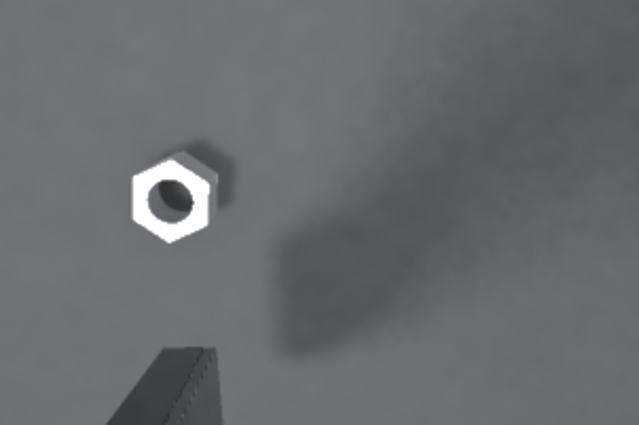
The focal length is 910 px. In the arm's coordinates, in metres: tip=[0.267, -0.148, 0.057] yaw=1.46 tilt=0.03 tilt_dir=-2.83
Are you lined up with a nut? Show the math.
Nut: pixel (161, 212)
Spot straight below the gripper: (454, 333)
Offset right in the picture ≈ -0.038 m
Offset up in the picture ≈ 0.019 m
Picture right, in the arm's axes = (cos(yaw), sin(yaw)) = (cos(1.46), sin(1.46)) = (0.111, 0.994)
Picture up, in the arm's axes = (-sin(yaw), cos(yaw)) = (-0.994, 0.111)
Move = offset right * picture right + offset up * picture up = -0.038 * (0.111, 0.994) + 0.019 * (-0.994, 0.111) = (-0.023, -0.036) m
Target = tip + move = (0.267, -0.148) + (-0.023, -0.036) = (0.244, -0.184) m
Length of the move = sqrt((-0.023)^2 + (-0.036)^2) = 0.043 m
Lined up (within 0.02 m)? 0.043 >= 0.02, so no
